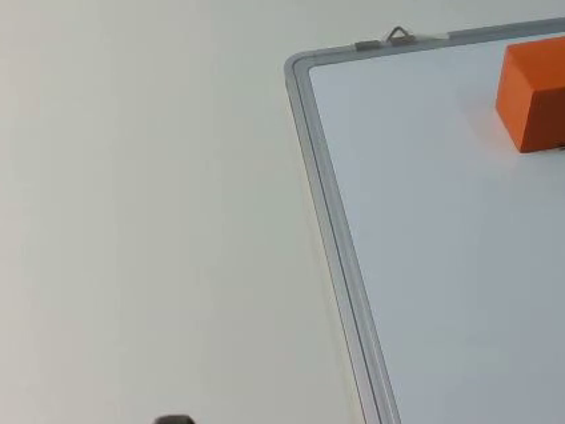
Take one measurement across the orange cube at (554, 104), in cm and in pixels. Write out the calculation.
Actual size ≈ 7.0 cm
Opposite edges: (545, 39), (561, 147)
Apparent size = √((561 − 545)² + (147 − 39)²) = 109 px
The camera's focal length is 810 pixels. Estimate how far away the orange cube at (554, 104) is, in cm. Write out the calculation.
Distance from the camera = focal length × actual size / apparent size = 810 × 7.0 / 109 = 52.0 cm
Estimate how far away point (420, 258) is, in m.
0.486
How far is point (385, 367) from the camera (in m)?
0.439
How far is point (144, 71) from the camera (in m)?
0.636
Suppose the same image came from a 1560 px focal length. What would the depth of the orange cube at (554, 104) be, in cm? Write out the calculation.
Distance from the camera = focal length × actual size / apparent size = 1560 × 7.0 / 109 = 100.2 cm
